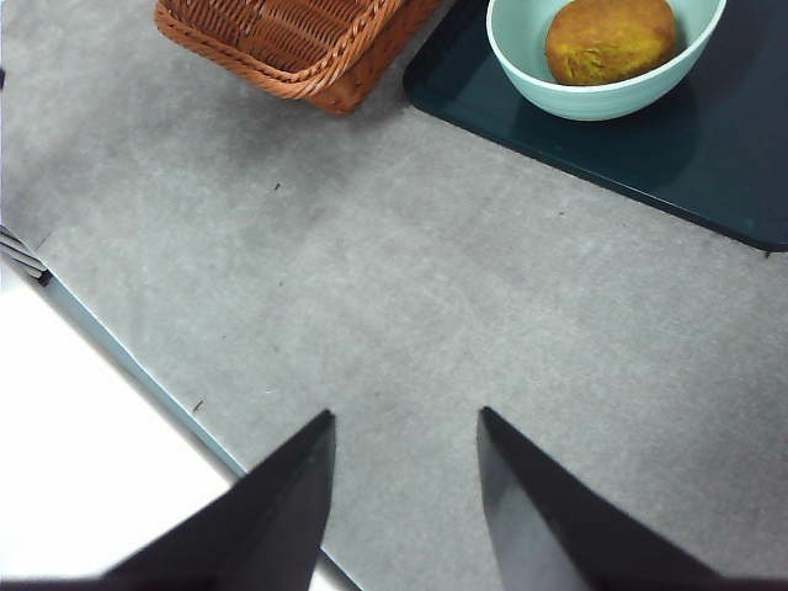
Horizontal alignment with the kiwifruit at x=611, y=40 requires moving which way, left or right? Right
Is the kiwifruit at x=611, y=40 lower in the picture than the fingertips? No
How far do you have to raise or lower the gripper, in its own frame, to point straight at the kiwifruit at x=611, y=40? Up by 9 cm
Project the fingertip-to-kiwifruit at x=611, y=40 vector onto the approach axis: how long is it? 22 cm
